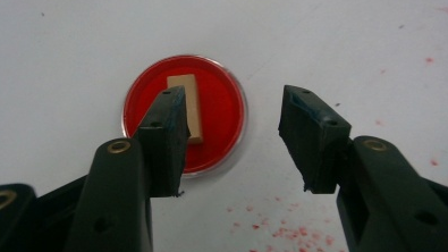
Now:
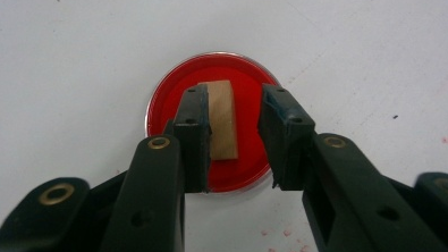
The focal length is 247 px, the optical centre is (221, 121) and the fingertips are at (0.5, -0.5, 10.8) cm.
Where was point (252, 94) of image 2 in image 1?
[214, 88]
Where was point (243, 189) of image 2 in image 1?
[209, 168]
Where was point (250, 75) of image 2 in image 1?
[212, 72]
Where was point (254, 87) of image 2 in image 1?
[216, 83]
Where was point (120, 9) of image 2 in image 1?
[100, 22]
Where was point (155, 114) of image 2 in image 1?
[131, 108]
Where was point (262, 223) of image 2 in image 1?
[228, 200]
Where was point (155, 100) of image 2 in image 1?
[131, 96]
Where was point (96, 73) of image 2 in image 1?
[78, 76]
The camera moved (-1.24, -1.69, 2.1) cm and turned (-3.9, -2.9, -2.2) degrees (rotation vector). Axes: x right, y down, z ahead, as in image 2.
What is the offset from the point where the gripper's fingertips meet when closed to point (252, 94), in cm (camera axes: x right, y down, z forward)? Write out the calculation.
In image 1: (214, 88)
Lens distortion: small
Without the rotation = (214, 88) rotated by (3.9, 2.9, 2.2) degrees = (228, 71)
Shift in x = 228 - 252 = -24 px
Pixels from centre = 228 - 221 = 7 px
Depth = (focal length × move right - pixels from centre × move ahead) / shift = (247 × (-1.24) - 7 × 2.1) / (-24) = (-306.28 - 14.7) / (-24) = -320.98 / (-24) = 13.4 cm
Right of the camera = (x - centre x) × depth / focal length = (252 - 221) × 13.4 / 247 = 1.7 cm
Down from the camera = (y - centre y) × depth / focal length = (94 - 121) × 13.4 / 247 = -1.5 cm
From the fingertips = (right, down, depth) - fingertips = (1.7, -1.5, 13.4) - (0.5, -0.5, 10.8) = (1.2, -1.0, 2.6) cm
If I closed now, would that point be between the fingertips? no
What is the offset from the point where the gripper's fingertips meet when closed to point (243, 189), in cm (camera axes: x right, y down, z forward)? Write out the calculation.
In image 1: (209, 168)
Lens distortion: small
Without the rotation = (209, 168) rotated by (3.9, 2.9, 2.2) degrees = (220, 150)
Shift in y = 150 - 189 = -39 px
Pixels from centre = 150 - 121 = 29 px
Depth = (focal length × move down - pixels from centre × move ahead) / shift = (247 × (-1.69) - 29 × 2.1) / (-39) = (-417.43 - 60.9) / (-39) = -478.33 / (-39) = 12.3 cm
Right of the camera = (x - centre x) × depth / focal length = (243 - 221) × 12.3 / 247 = 1.1 cm
Down from the camera = (y - centre y) × depth / focal length = (189 - 121) × 12.3 / 247 = 3.4 cm
From the fingertips = (right, down, depth) - fingertips = (1.1, 3.4, 12.3) - (0.5, -0.5, 10.8) = (0.6, 3.9, 1.5) cm
If I closed now, would that point be between the fingertips? no
